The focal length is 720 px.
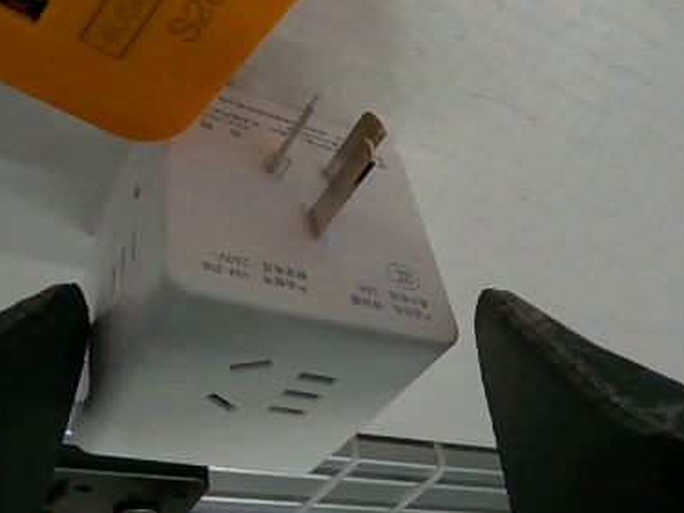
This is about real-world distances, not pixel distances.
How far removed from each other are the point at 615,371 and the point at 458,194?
9.9 centimetres

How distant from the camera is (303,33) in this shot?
0.482 feet

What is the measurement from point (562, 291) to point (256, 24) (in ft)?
0.53

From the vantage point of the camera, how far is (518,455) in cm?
12.3

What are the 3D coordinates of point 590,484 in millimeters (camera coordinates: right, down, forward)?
(31, 29, 93)

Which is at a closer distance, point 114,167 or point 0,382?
point 0,382

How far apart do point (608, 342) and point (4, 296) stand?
8.12 inches

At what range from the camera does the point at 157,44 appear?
10.8cm

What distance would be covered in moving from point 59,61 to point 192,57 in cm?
2.1

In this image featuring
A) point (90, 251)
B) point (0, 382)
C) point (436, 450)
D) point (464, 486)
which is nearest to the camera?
point (0, 382)

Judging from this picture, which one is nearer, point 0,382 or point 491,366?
point 0,382

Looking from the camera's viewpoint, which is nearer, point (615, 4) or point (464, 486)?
point (615, 4)

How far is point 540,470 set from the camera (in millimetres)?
112

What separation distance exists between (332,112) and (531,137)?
5.2 cm

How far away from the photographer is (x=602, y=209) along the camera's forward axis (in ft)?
0.68

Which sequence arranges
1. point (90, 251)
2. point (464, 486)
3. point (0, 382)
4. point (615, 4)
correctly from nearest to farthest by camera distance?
point (0, 382), point (615, 4), point (90, 251), point (464, 486)

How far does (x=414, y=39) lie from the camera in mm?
153

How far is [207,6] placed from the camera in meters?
0.10

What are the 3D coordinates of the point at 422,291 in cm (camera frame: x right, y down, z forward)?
(1.5, 0.7, 14.0)

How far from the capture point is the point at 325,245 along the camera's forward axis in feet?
0.44

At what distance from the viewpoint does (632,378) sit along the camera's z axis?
0.10 metres

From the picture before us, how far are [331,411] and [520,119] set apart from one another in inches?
3.35

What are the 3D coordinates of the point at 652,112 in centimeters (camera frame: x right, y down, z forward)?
(7.8, -3.6, 18.2)
